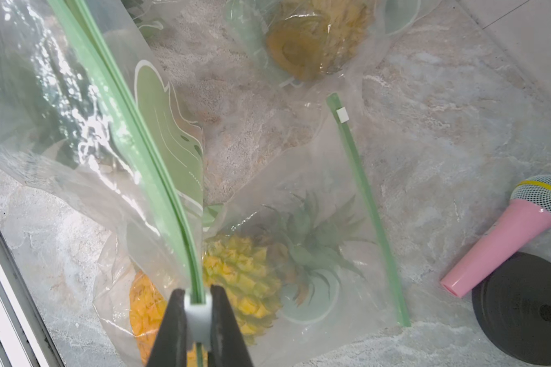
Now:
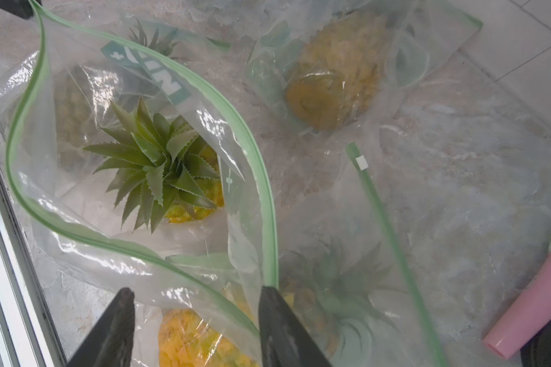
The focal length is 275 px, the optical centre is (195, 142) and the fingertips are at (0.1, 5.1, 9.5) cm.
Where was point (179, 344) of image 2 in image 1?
[150, 301]
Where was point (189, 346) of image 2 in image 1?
[159, 303]
